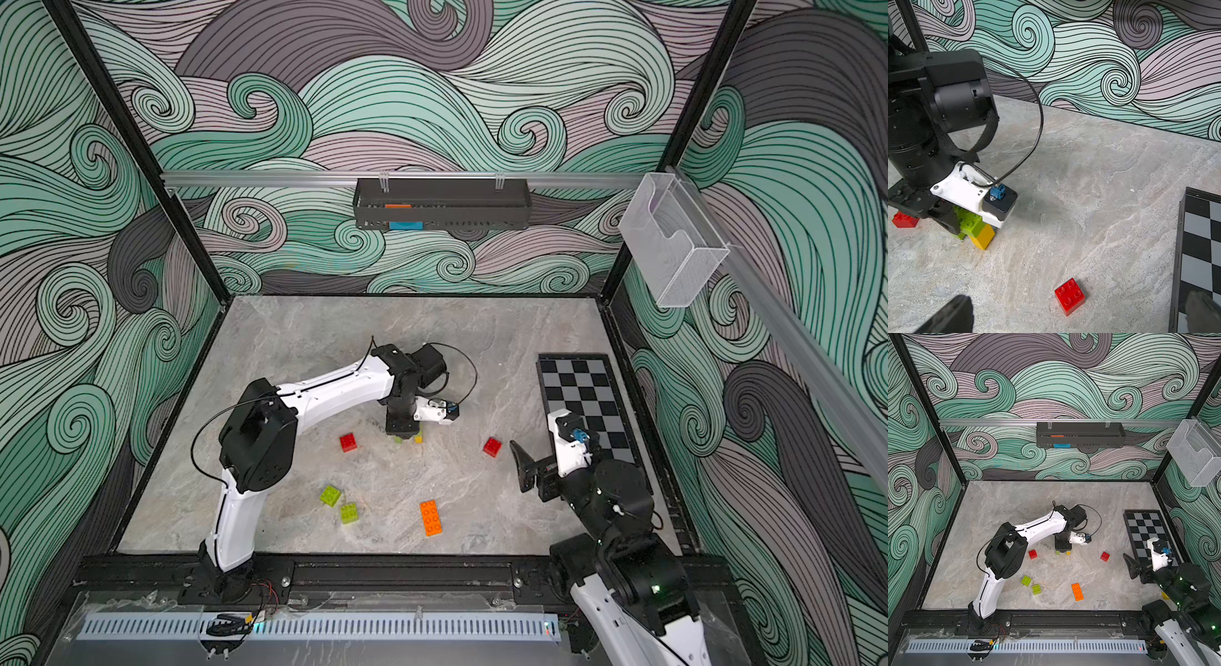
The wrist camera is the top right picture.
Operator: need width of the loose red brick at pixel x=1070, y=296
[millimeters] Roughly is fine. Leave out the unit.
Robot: 31
